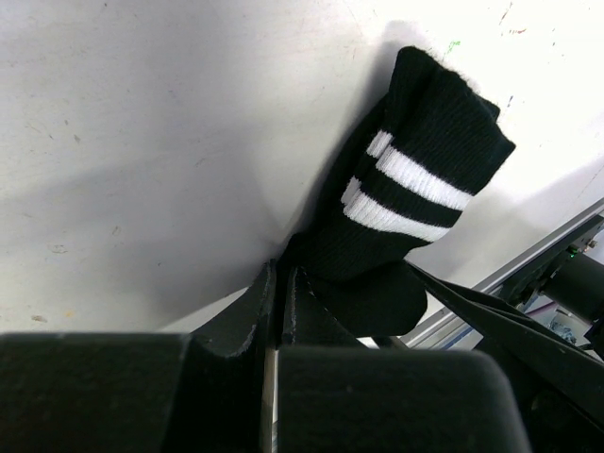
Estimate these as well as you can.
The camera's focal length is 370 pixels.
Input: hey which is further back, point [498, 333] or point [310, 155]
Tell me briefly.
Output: I'd go with point [498, 333].
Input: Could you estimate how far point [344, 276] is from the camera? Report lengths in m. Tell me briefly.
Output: About 0.158 meters from the camera.
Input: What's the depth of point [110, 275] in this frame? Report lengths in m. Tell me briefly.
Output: 0.112 meters, roughly.
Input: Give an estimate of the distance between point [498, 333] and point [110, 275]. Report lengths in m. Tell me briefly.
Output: ~0.166 meters
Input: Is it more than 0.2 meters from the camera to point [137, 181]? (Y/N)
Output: N
